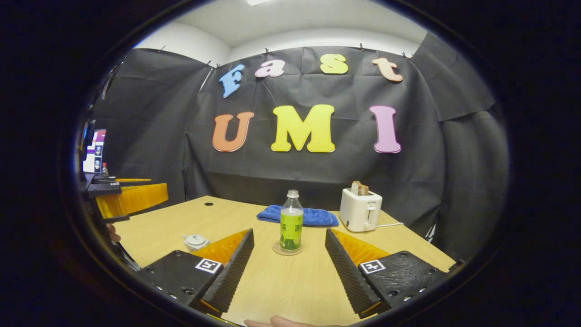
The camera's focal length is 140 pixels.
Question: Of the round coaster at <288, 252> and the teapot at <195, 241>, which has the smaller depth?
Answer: The teapot is the nearer one.

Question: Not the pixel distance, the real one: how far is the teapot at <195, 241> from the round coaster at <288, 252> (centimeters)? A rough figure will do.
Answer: Looks like 26 cm.

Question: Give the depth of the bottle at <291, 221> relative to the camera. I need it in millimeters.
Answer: 347 mm, roughly.

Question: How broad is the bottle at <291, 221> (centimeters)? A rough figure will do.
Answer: Somewhere near 6 cm.

